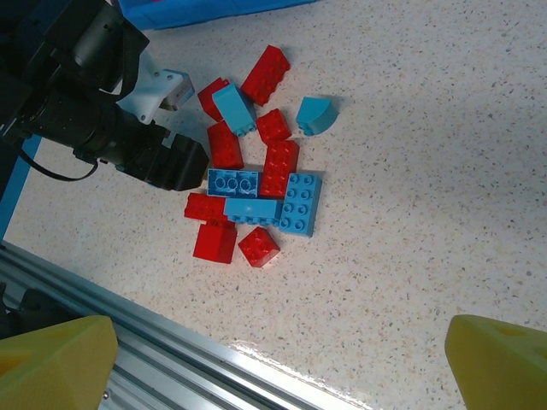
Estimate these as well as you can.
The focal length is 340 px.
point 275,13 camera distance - 44.9 cm
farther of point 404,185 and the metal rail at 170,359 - The metal rail at 170,359
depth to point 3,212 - 63.3 cm
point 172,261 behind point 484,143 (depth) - 12.0 cm
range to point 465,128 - 31.4 cm
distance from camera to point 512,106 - 30.1 cm
